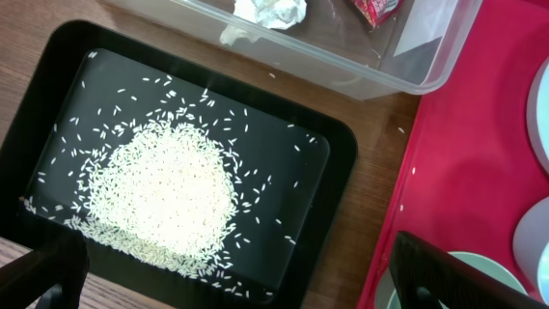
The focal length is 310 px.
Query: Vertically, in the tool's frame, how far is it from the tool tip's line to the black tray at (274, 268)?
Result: Down 16.1 centimetres
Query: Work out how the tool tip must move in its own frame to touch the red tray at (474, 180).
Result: Right 22.0 centimetres / down 9.4 centimetres / forward 17.5 centimetres
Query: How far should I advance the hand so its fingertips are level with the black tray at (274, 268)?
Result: 13.1 centimetres
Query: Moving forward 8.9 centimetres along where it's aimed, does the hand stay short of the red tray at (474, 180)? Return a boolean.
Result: True
